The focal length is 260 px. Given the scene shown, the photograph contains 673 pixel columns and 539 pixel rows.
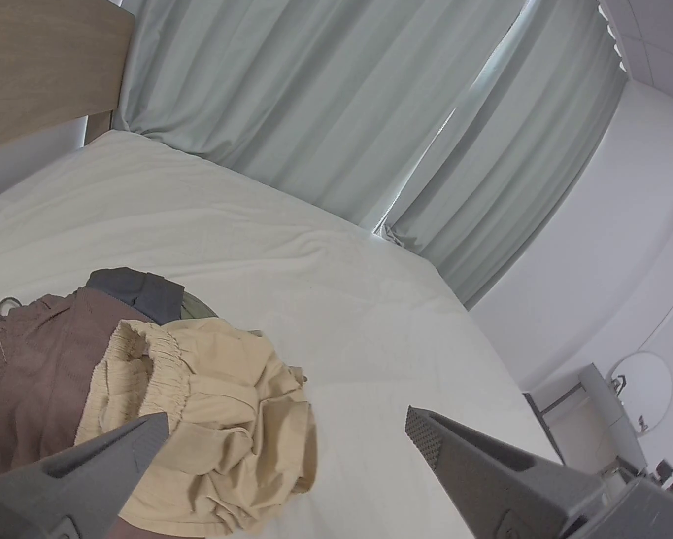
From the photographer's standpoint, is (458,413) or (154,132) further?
(154,132)

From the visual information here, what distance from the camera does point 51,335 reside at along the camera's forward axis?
0.157 meters

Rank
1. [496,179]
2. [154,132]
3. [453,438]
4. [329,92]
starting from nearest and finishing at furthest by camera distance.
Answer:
1. [453,438]
2. [154,132]
3. [329,92]
4. [496,179]

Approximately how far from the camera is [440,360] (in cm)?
76.0

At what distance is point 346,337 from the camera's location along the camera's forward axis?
0.574m

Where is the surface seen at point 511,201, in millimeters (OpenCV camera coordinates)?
(1216, -471, 1621)

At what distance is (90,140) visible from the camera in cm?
65.4

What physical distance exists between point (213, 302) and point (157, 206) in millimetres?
326

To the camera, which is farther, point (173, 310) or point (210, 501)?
point (173, 310)

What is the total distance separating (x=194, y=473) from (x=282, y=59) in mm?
1228

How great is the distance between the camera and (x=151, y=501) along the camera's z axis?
0.130 m

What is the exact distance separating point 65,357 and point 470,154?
5.591 ft

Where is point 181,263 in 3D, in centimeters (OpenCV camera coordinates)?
(-29.7, -1.5, 43.5)

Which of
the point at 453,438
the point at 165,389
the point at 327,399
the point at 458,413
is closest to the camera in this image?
the point at 453,438

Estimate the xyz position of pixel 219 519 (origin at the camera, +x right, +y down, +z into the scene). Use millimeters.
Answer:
(-109, 265, 176)

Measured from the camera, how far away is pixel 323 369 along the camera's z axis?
0.459 metres

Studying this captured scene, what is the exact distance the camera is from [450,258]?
1.864 m

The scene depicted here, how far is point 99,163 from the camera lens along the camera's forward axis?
1.662ft

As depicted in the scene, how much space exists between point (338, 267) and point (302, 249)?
13.4 cm

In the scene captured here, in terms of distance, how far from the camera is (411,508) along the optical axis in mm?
322

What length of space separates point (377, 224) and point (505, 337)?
5.139 feet

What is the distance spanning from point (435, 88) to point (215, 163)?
109.7cm

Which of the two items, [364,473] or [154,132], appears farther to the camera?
[154,132]
